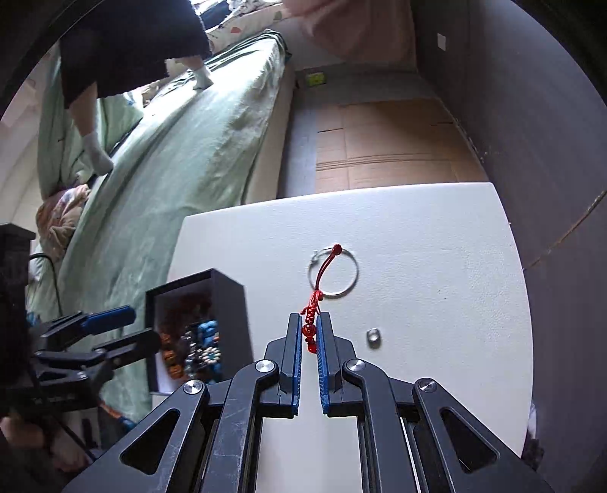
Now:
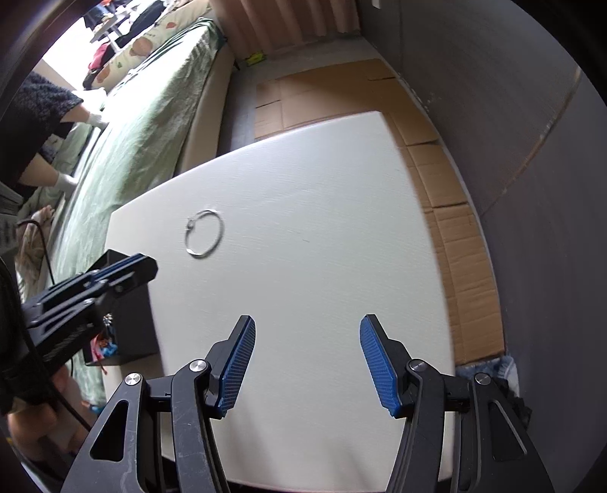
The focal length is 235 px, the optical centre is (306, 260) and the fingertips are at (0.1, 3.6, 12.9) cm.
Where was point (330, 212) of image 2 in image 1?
[463, 275]
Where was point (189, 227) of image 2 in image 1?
[313, 261]
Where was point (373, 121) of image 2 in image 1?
[488, 191]
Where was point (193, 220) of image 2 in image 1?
[319, 254]
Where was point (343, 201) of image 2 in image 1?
[473, 267]
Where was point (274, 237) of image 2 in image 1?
[414, 290]
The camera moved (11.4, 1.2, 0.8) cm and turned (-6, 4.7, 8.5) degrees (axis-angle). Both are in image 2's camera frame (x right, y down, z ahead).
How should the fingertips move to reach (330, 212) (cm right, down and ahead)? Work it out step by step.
Match in image 1: (463, 275)
Lens distortion: too large to triangulate
Depth ≈ 19.1 cm
Right of the camera = (x - centre x) * depth / focal length = (330 - 306) * 19.1 / 235 = 2.0 cm
Down from the camera = (y - centre y) * depth / focal length = (212 - 260) * 19.1 / 235 = -3.9 cm
From the fingertips = (right, down, depth) - fingertips = (2.0, -3.9, 19.1) - (0.1, 3.6, 12.9) = (1.9, -7.5, 6.2) cm
If I closed now, would that point be between the fingertips? no
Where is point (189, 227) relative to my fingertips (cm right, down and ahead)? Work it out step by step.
Match in image 1: (313, 261)
Lens distortion: too large to triangulate
Depth ≈ 23.3 cm
Right of the camera ≈ -12.8 cm
Down from the camera ≈ -3.7 cm
From the fingertips = (right, down, depth) - fingertips = (-12.8, -3.7, 23.3) - (0.1, 3.6, 12.9) = (-12.9, -7.3, 10.4) cm
If I closed now, would that point be between the fingertips? no
